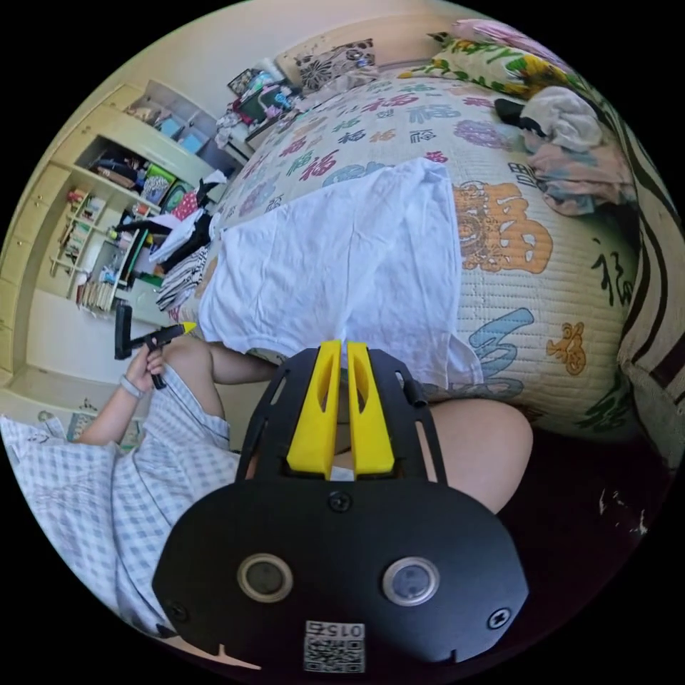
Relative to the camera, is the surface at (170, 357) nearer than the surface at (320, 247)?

No

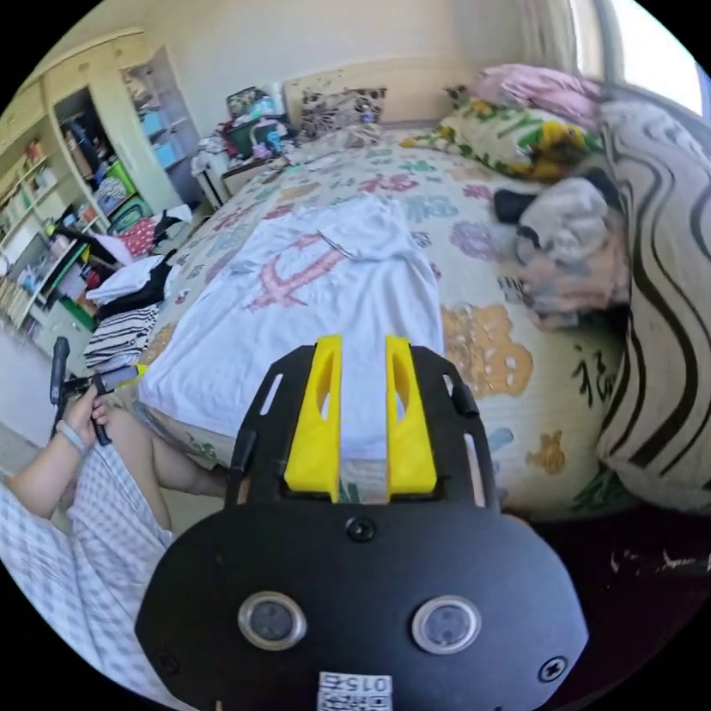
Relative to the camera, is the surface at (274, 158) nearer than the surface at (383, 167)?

No

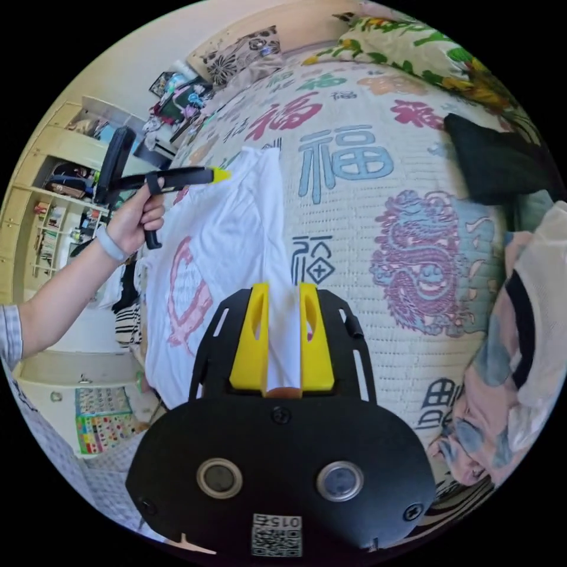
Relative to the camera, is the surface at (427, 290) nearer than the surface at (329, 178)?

Yes

